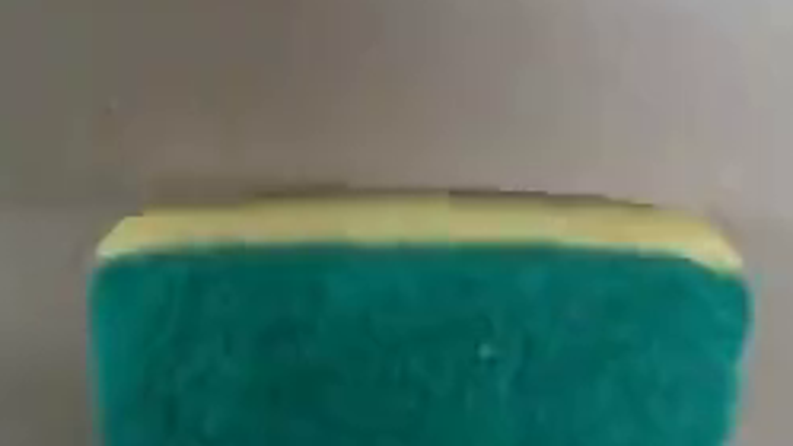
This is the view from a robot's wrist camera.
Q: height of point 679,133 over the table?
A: approximately 0.0 cm
